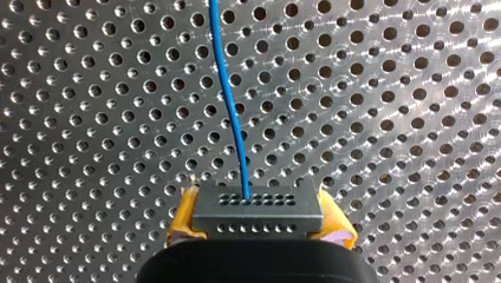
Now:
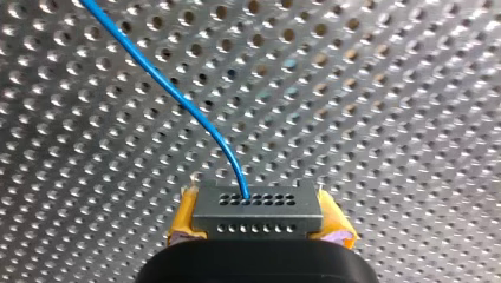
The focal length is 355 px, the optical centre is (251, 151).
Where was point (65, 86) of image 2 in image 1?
hidden
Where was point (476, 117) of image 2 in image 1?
out of view
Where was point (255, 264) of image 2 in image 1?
on the gripper
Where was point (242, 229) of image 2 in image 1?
moved
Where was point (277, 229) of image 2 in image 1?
moved
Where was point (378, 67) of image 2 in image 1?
out of view
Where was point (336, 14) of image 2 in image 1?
out of view
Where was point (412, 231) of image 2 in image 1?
out of view
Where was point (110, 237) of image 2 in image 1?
out of view
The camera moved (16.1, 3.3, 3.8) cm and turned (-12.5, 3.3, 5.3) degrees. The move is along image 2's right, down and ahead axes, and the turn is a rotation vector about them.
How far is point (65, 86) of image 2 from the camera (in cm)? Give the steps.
Same point in image 1: hidden, so can't triangulate
Depth by eye ~ 24.4 cm
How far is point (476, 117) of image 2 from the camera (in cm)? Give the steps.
Same point in image 1: out of view, so can't triangulate
Depth by eye ~ 25.9 cm
